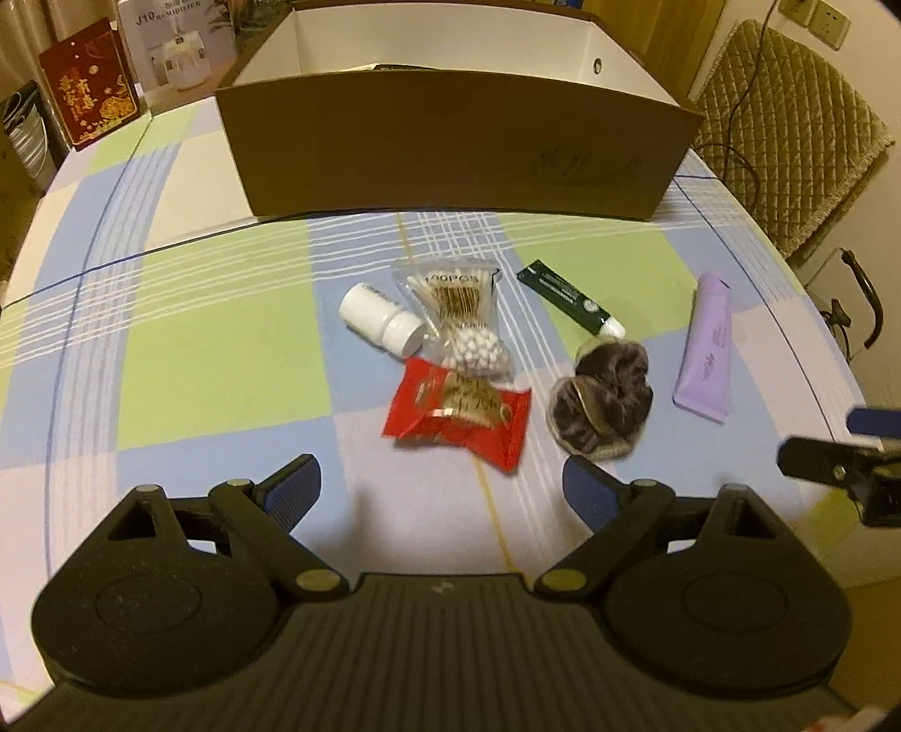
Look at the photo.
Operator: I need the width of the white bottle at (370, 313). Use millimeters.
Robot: 26 mm.
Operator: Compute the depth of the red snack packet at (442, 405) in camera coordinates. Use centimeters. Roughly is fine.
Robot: 20 cm.
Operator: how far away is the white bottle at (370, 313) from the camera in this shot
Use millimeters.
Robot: 230 mm.
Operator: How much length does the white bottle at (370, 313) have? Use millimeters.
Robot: 52 mm.
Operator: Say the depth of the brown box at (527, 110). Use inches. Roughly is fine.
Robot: 9 in.
